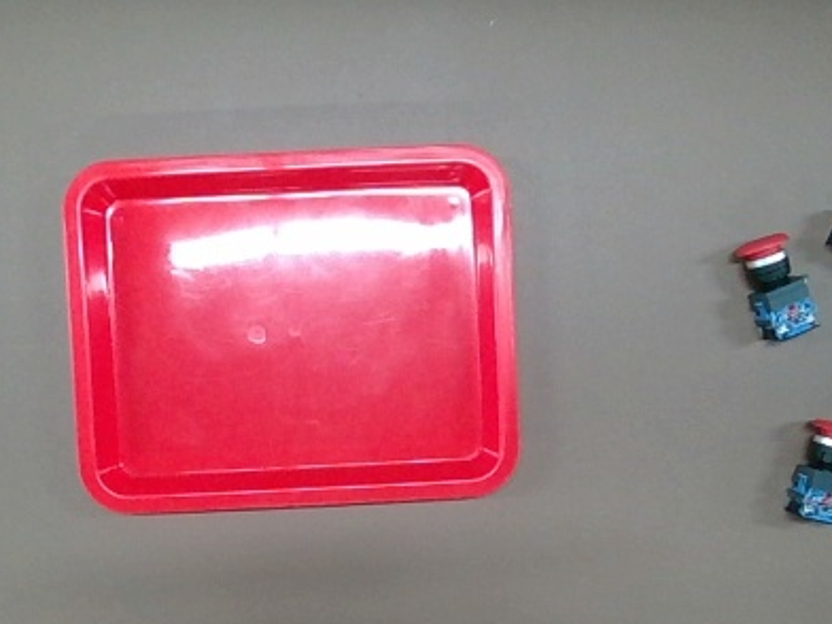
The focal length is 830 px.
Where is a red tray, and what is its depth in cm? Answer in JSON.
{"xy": [291, 334], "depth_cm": 64.2}
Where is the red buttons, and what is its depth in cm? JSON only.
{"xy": [773, 285], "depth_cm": 62.9}
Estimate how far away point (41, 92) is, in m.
0.631
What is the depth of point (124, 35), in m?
0.630
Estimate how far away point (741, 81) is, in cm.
63.9
